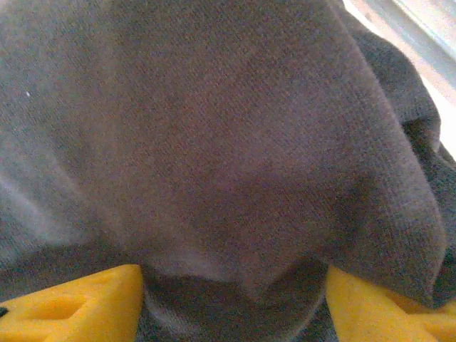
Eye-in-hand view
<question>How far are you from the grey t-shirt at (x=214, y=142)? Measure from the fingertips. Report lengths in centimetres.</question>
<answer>Approximately 4.6 cm</answer>
